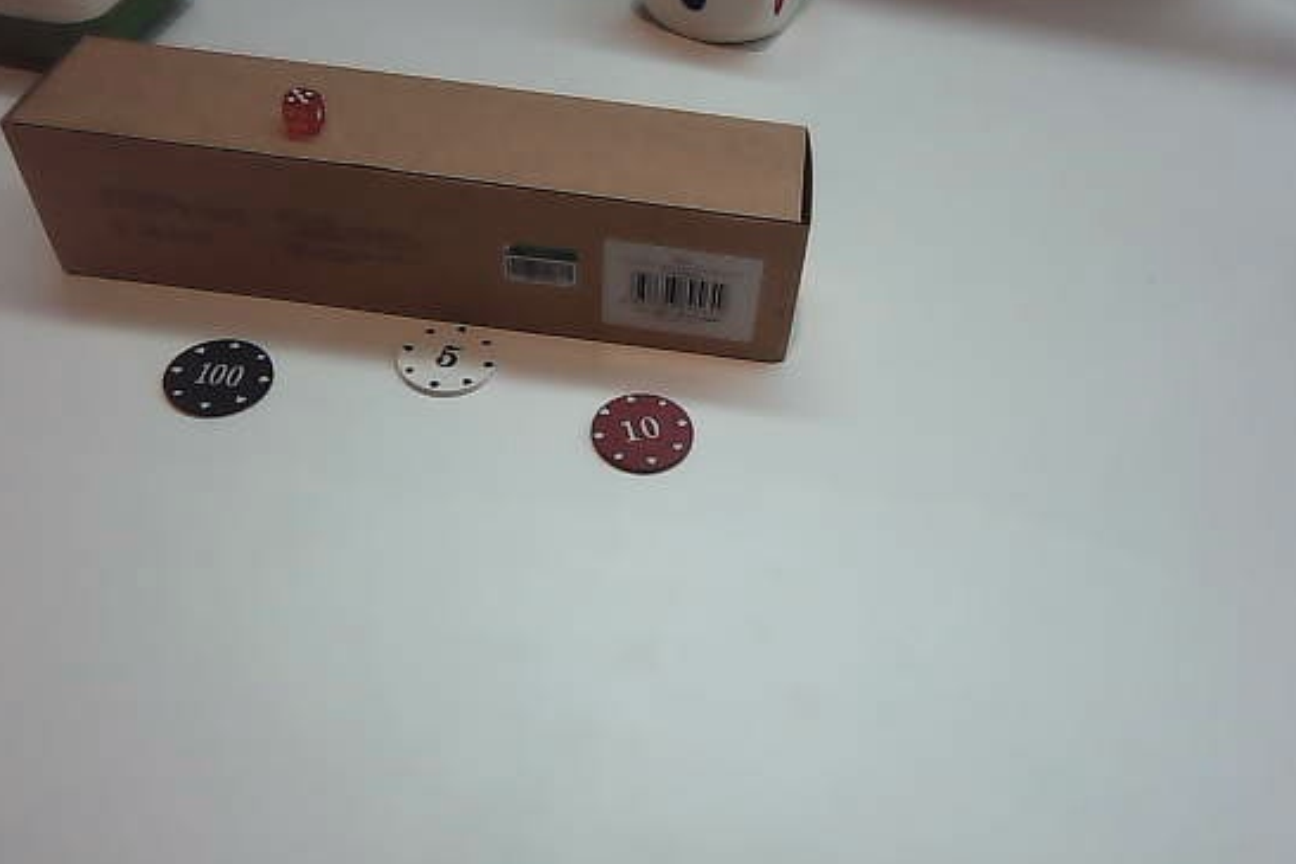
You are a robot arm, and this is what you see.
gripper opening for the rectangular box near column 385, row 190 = 91 millimeters
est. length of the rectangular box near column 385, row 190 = 292 millimeters
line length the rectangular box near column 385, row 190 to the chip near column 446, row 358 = 65 millimeters
